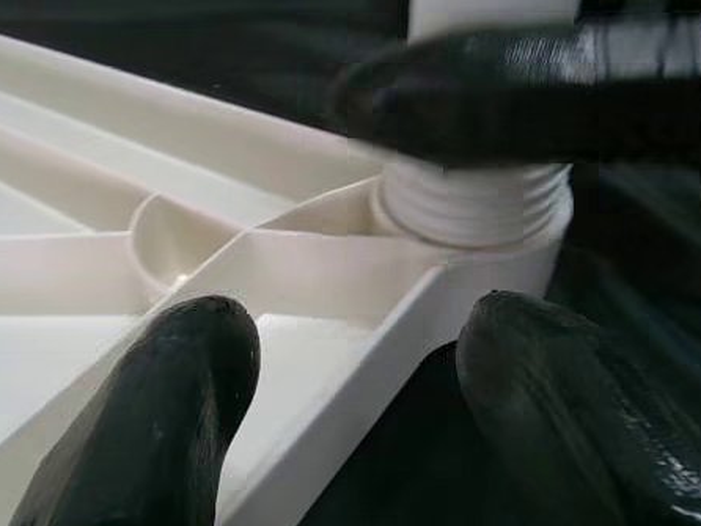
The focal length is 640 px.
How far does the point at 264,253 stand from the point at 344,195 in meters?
0.026

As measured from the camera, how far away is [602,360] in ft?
0.235

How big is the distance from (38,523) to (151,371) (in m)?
0.019

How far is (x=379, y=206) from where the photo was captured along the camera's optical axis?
0.529ft

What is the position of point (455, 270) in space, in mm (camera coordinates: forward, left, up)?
(155, -24, -2)

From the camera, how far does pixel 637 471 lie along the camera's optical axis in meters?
0.061

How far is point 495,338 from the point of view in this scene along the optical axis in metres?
0.088

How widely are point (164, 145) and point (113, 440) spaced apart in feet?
0.607

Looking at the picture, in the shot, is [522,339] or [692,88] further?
[692,88]

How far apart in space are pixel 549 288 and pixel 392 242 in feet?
0.197

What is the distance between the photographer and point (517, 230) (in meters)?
0.154

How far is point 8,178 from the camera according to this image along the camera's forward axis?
0.770 ft

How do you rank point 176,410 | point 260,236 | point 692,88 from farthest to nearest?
point 260,236 → point 692,88 → point 176,410

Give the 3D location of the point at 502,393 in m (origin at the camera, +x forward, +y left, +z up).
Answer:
(0.086, -0.020, -0.017)

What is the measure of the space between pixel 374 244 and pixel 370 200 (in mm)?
13

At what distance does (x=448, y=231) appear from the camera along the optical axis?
15.3 cm

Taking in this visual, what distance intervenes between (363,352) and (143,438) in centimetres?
7.7

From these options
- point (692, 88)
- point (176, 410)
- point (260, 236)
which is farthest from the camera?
point (260, 236)

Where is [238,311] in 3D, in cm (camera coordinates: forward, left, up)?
(9.3, 1.7, -0.7)

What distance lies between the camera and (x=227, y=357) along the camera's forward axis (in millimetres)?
81

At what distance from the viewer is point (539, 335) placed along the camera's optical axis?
79mm

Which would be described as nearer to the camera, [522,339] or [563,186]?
[522,339]

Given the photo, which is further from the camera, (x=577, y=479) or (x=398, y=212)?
(x=398, y=212)
